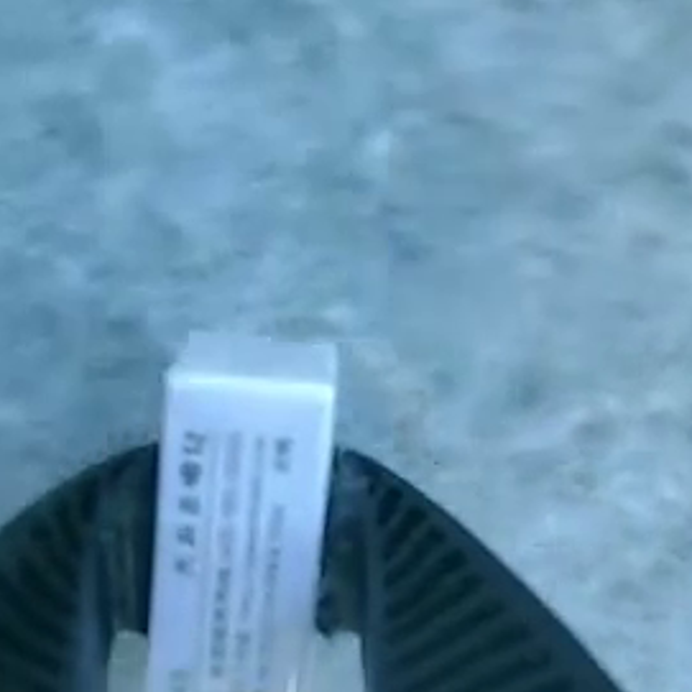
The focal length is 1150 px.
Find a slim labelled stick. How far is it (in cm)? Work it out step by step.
Pixel: (251, 417)
Edges: (152, 601), (315, 614)
Size in the image = √((315 - 152)² + (614 - 601)²) = 164 px
Actual size ≈ 1.7 cm
Distance = focal length × actual size / size in the image = 1150 × 1.7 / 164 = 11.9 cm
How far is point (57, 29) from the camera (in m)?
0.138
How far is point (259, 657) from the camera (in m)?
0.118
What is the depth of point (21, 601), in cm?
10.1
